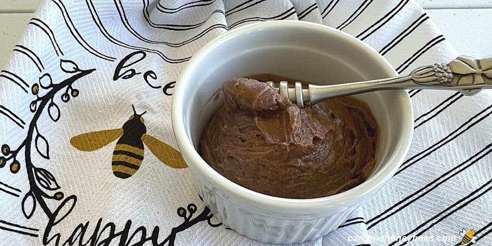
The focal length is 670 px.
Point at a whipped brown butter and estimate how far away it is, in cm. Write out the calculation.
Position in the image: (289, 142)
Endpoints: (205, 131), (374, 153)
Span in pixels = sqrt((374 - 205)^2 + (153 - 131)^2) = 170 px
Actual span: about 6.4 cm
Depth = focal length * actual span / span in pixels = 670 * 6.4 / 170 = 25.2 cm
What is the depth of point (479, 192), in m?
0.268
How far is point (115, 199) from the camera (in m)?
0.260
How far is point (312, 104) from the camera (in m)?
0.260
